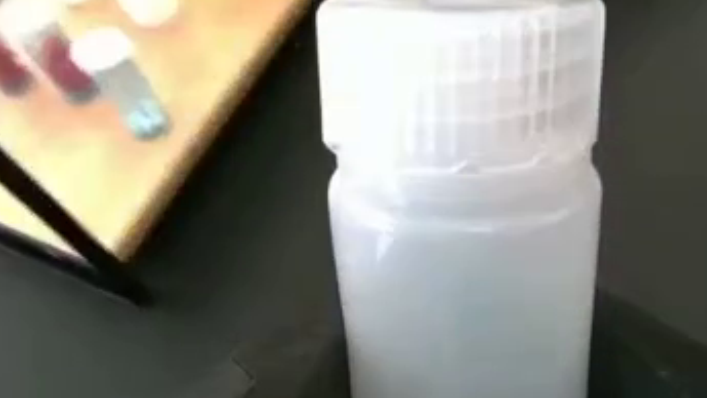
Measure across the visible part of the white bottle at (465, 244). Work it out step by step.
True size ≈ 3.3 cm
Endpoints: (333, 244), (597, 244)
Size in pixels = 597 - 333 = 264 px
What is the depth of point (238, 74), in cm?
39.5
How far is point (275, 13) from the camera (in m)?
0.421
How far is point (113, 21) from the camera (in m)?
0.431
